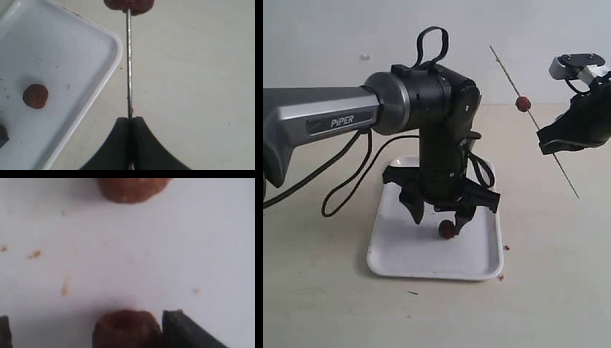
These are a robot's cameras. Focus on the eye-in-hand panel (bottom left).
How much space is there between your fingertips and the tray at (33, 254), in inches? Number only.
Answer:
1.5
